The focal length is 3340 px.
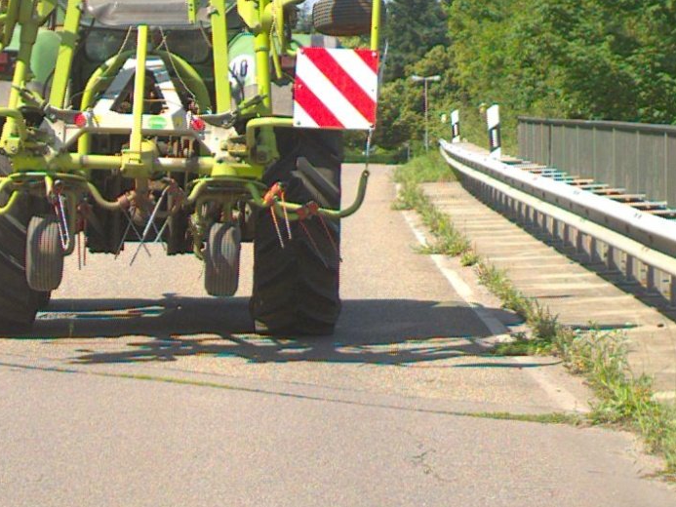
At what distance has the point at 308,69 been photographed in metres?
18.5

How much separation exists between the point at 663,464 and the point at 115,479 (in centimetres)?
217

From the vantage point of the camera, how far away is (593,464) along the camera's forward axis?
13.3m

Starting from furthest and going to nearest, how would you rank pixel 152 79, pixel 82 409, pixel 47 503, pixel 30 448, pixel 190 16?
pixel 152 79, pixel 190 16, pixel 82 409, pixel 30 448, pixel 47 503

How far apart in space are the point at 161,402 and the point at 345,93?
201 centimetres

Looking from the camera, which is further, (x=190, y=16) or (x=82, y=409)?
(x=190, y=16)

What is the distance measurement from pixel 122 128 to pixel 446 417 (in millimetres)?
3096

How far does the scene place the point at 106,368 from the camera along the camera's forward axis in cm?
1753

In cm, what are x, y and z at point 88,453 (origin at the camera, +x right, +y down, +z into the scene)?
(-101, 81, 1354)

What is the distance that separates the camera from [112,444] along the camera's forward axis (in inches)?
546

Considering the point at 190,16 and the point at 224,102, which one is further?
the point at 224,102

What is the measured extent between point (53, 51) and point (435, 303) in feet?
18.7

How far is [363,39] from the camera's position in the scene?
741 inches

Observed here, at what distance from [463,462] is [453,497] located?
3.49ft

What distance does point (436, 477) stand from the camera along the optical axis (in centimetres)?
1286

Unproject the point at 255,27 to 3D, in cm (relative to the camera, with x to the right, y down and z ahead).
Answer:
(-43, -118, 1750)

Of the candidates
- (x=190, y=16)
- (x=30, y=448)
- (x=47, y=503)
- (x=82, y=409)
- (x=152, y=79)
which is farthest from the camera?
(x=152, y=79)

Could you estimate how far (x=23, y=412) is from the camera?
49.9 ft

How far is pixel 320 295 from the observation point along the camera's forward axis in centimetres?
1889

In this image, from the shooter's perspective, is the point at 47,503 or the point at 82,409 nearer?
the point at 47,503

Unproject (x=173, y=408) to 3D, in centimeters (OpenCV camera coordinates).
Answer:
(-76, 71, 1542)

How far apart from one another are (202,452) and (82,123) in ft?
13.6

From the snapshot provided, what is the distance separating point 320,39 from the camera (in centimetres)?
1858
